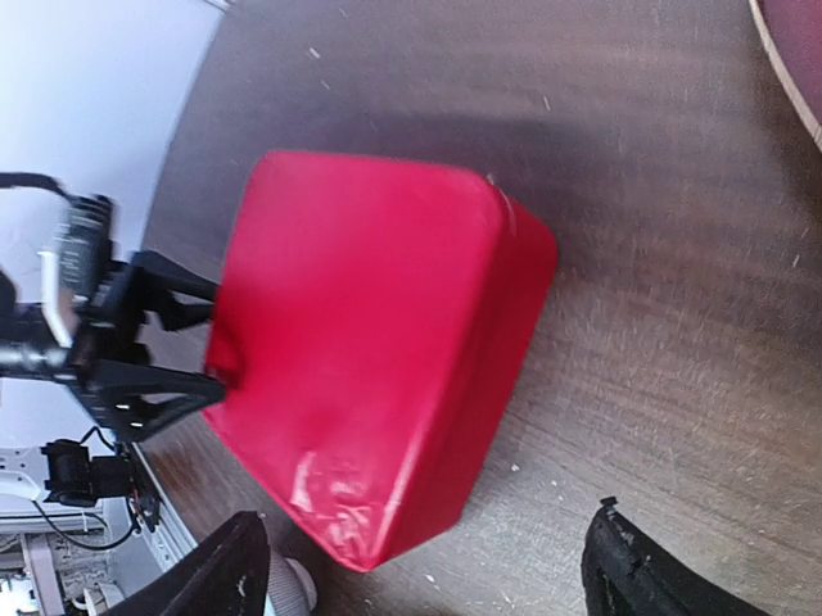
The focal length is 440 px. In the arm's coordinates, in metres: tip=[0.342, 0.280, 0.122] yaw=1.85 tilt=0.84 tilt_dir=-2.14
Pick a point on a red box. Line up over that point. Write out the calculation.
Red box: at (387, 282)
Going straight down, the gripper lands at: (575, 457)
Gap right in the image ≈ -0.055 m
Gap up in the image ≈ 0.078 m
Image right, in the arm's axes = (cos(yaw), sin(yaw)) = (cos(1.85), sin(1.85)) = (-0.276, 0.961)
Image up, in the arm's axes = (-sin(yaw), cos(yaw)) = (-0.961, -0.276)
Move = gap right × image right + gap up × image up = -0.055 × (-0.276, 0.961) + 0.078 × (-0.961, -0.276) = (-0.060, -0.074) m
Goal = tip + move = (0.342, 0.280) + (-0.060, -0.074) = (0.282, 0.206) m
Length of the move = √((-0.060)² + (-0.074)²) = 0.095 m
Lined up before the move (within 0.02 m)? 0.095 ≥ 0.02, so no
